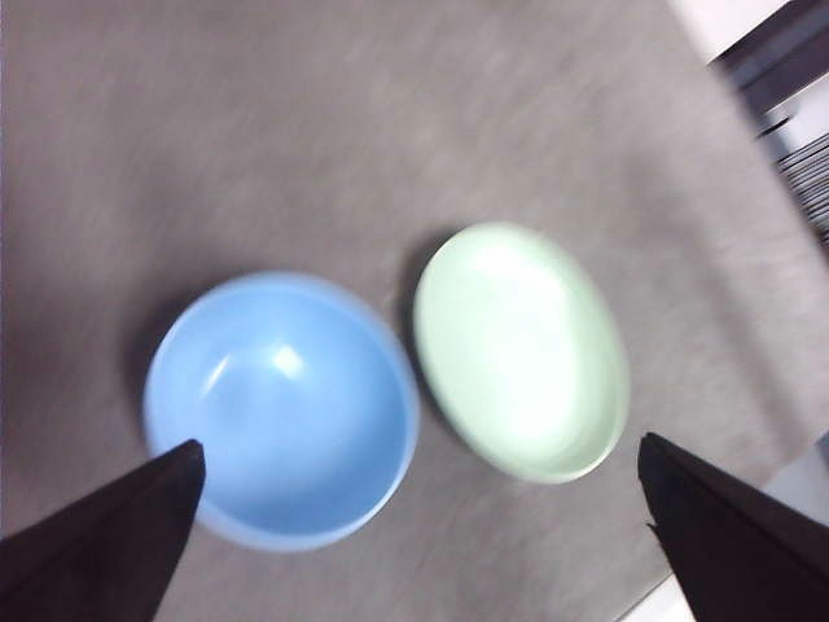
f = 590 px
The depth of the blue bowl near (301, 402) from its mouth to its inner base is 4.4 centimetres.
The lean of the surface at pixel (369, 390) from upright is 31°.
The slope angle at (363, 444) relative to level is 54°.
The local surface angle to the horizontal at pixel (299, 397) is 12°.
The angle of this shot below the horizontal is 50°.
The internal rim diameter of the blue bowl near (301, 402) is 13.0 centimetres.
